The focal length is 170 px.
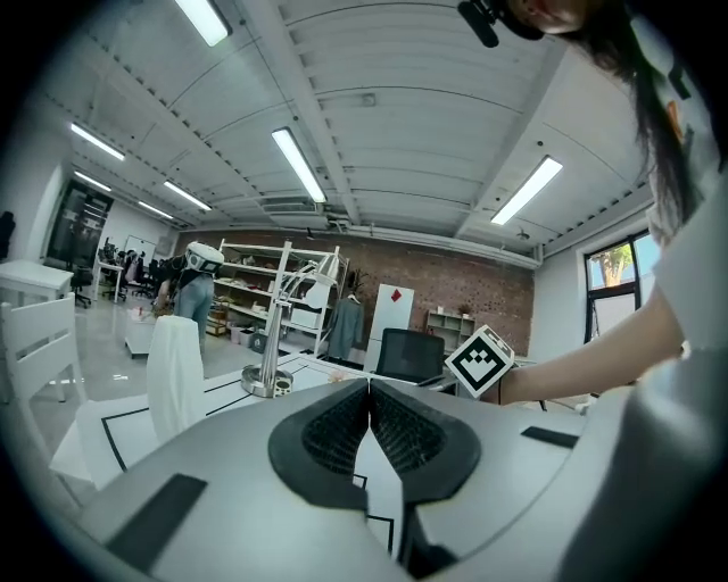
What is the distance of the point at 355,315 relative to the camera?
8.680ft

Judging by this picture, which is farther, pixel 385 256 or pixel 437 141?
pixel 385 256

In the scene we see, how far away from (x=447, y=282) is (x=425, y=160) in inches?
80.62

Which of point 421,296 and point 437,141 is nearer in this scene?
point 437,141

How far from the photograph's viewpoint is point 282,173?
221.0 cm

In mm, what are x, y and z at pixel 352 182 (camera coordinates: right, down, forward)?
(-218, -1654, 2283)

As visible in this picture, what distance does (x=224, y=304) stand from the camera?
9.250 feet

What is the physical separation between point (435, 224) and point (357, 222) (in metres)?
1.460

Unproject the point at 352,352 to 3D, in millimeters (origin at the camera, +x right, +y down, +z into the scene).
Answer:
(-254, 1024, 2866)

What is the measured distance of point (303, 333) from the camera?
3093 millimetres

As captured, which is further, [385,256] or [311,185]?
[385,256]

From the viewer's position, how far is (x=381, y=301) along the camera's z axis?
249.2cm

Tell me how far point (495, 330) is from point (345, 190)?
351.8 centimetres

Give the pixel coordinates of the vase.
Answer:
[176, 376]

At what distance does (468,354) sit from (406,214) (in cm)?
305.6

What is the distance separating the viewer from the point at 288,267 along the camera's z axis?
3288mm

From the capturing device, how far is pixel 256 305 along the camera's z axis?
9.104 ft

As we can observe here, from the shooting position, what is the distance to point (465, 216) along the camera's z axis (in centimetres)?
234.9
